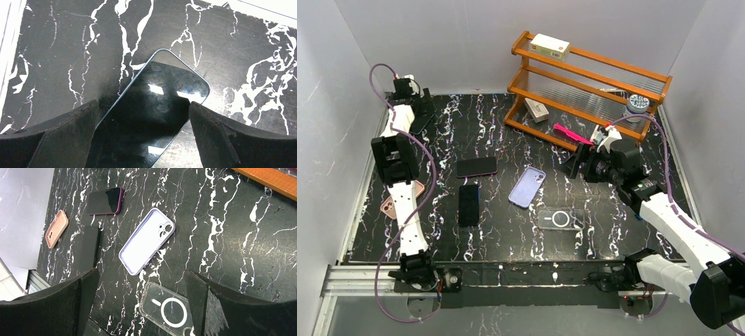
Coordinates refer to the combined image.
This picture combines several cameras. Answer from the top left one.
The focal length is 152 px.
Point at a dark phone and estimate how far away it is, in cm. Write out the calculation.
Pixel: (164, 90)
Edges: (117, 99), (170, 145)
Span in the image = sqrt((170 - 117)^2 + (145 - 99)^2) = 70 px
Physical span: about 7.4 cm
Depth = focal length * physical span / span in the image = 152 * 7.4 / 70 = 16.1 cm
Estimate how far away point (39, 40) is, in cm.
15.1
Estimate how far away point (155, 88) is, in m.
0.157
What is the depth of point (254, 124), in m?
0.163
